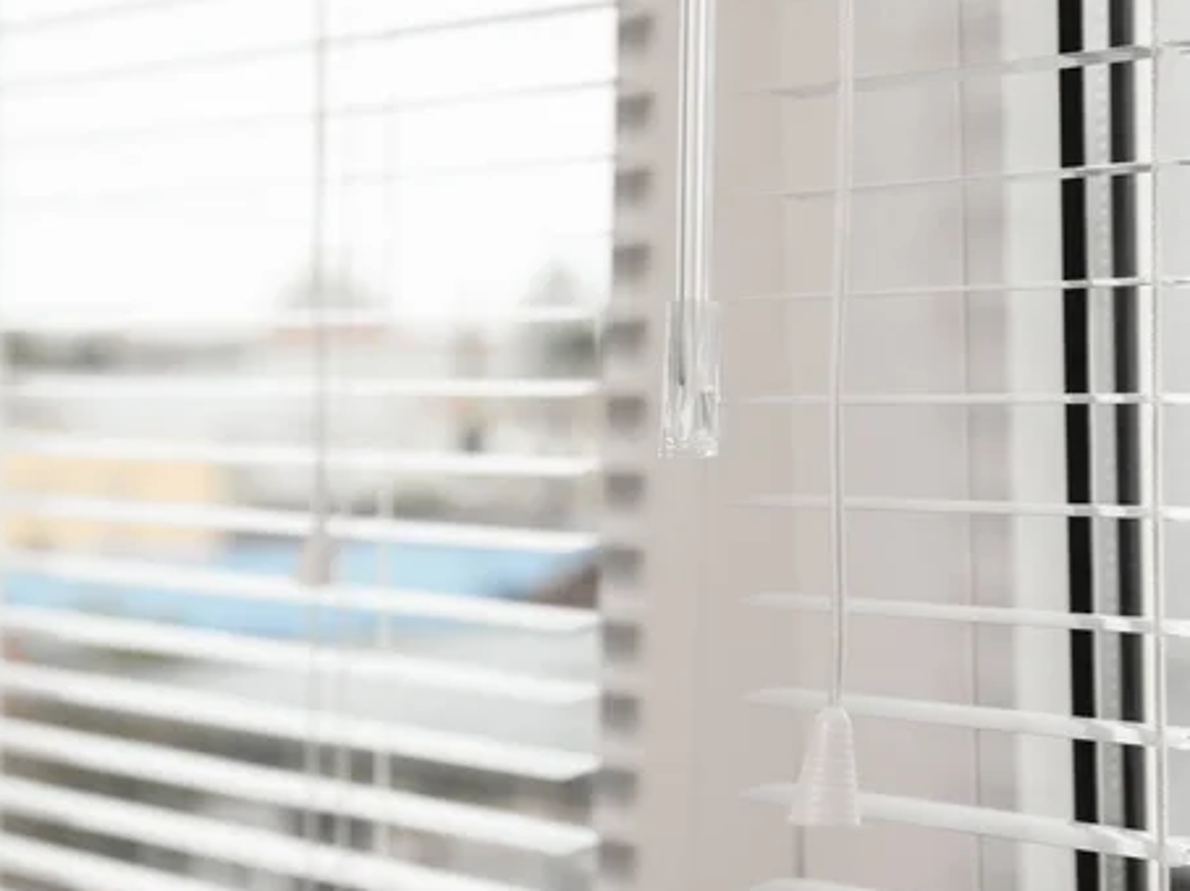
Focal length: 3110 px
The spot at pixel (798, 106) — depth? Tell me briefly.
The camera is 89.3 cm from the spot at pixel (798, 106).

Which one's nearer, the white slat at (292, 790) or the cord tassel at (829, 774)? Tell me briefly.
That's the cord tassel.

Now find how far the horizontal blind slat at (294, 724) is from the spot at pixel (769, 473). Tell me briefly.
Estimated: 19.4 cm.

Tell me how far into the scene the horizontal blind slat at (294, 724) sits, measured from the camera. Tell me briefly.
Its depth is about 99.6 cm.

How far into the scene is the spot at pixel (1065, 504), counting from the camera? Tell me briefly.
I'd estimate 86.3 cm.

